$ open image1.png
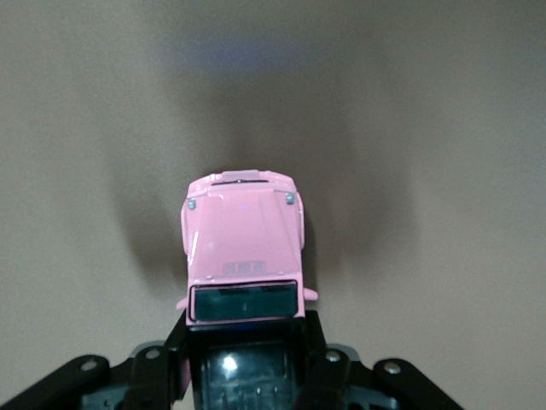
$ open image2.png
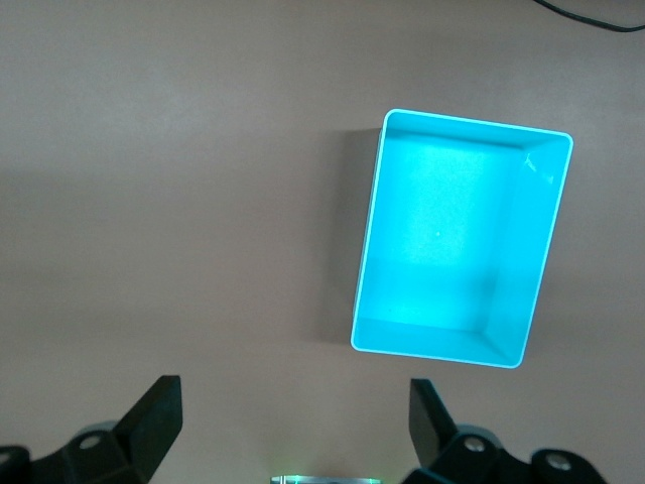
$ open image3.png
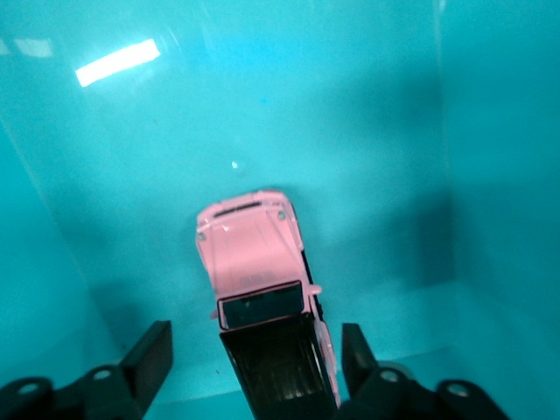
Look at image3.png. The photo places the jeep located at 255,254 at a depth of 0.172m.
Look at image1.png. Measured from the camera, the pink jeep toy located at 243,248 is 0.134m away.
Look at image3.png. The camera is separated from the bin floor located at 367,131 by 0.181m.
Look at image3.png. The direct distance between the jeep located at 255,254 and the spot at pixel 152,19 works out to 0.124m.
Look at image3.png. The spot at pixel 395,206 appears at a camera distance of 0.195m.
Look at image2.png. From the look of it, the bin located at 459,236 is 0.615m from the camera.
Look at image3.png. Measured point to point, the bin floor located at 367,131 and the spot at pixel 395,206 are 0.047m apart.
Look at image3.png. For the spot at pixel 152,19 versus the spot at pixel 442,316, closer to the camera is the spot at pixel 152,19.
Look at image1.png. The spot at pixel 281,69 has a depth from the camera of 0.157m.
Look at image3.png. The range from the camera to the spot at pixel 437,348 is 0.230m.
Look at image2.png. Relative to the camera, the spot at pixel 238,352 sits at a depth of 0.644m.
